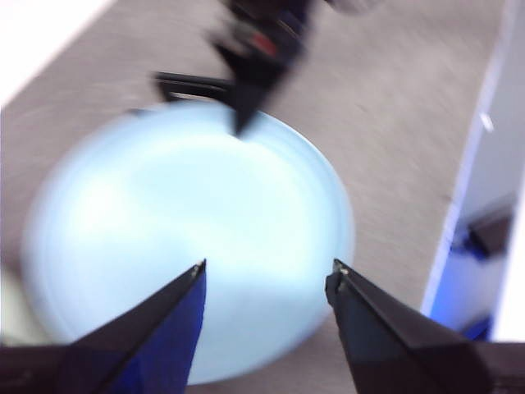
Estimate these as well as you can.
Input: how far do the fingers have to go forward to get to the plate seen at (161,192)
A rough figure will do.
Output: 6 in
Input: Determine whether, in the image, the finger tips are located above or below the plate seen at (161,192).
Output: Below
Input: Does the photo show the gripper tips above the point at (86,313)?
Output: Yes
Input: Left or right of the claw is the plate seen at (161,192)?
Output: Left
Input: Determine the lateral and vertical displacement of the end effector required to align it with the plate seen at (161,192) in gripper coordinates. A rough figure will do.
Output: Left 3 in, down 1 in
